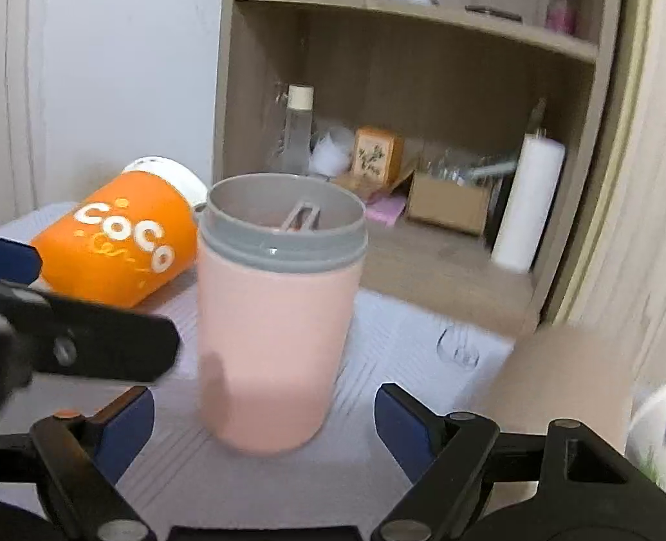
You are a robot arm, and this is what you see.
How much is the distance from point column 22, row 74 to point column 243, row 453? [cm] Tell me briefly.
Best guess: 132.3 centimeters.

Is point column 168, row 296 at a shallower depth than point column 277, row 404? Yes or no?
No.

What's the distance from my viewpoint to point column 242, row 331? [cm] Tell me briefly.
Roughly 16.2 centimeters.

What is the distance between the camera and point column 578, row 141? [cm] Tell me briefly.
About 49.0 centimeters.

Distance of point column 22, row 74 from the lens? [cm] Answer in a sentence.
I'd estimate 103.8 centimeters.

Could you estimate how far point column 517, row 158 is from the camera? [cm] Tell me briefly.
Estimated at 71.1 centimeters.

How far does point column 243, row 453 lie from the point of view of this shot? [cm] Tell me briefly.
Estimated at 20.0 centimeters.

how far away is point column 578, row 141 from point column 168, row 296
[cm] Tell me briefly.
47.1 centimeters or so.

